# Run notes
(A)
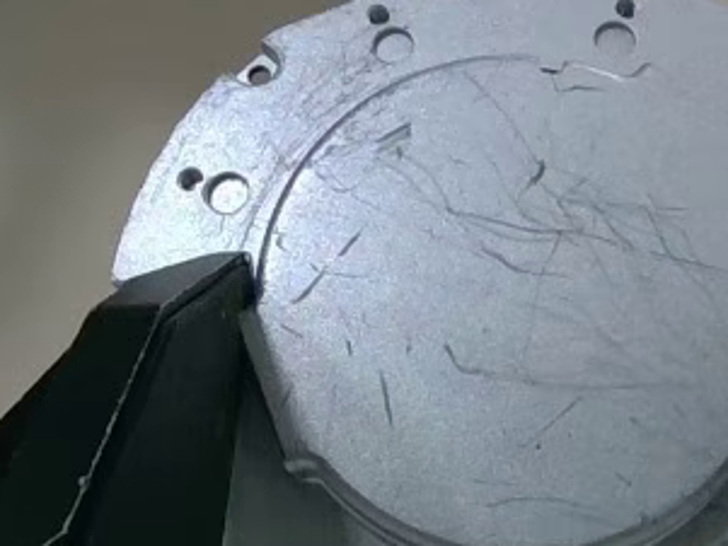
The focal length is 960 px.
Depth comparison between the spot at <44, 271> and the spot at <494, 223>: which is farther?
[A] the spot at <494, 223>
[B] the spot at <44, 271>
B
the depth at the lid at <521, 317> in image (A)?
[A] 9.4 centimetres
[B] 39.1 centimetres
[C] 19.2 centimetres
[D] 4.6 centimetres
A
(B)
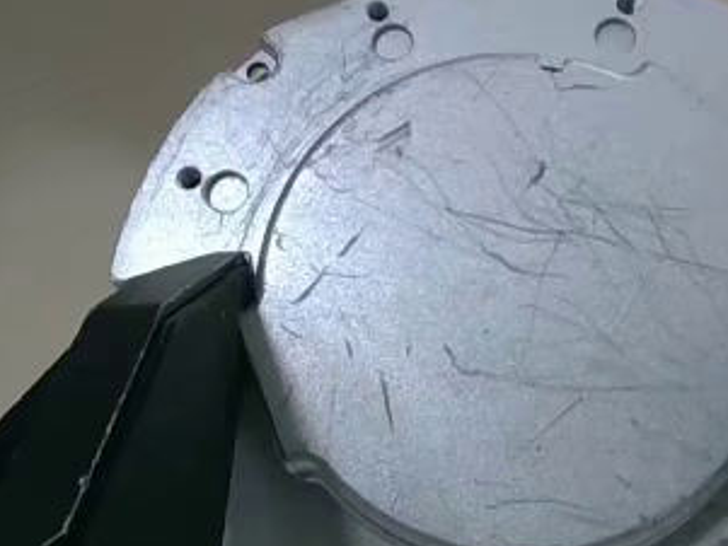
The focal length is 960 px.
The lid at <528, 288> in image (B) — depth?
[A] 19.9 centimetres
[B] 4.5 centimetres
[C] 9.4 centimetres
C
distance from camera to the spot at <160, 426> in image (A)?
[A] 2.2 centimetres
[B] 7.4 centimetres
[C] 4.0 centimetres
B
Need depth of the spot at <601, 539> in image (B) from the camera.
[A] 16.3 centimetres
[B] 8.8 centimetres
B
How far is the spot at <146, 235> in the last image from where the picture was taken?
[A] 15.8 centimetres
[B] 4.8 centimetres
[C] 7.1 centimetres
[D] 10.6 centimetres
D
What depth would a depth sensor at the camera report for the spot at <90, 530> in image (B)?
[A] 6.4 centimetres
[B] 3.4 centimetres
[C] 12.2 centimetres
A
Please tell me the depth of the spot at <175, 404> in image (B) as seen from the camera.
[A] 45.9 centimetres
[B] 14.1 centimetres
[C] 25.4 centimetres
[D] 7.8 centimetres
D
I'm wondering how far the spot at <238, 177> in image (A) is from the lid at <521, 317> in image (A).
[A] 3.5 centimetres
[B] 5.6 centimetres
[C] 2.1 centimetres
A
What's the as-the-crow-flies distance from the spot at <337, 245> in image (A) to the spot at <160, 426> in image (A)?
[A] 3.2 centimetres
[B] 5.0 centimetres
A
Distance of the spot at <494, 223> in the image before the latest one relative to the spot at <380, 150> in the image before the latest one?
1.5 centimetres
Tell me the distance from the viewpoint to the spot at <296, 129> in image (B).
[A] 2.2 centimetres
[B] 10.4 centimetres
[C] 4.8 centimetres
B
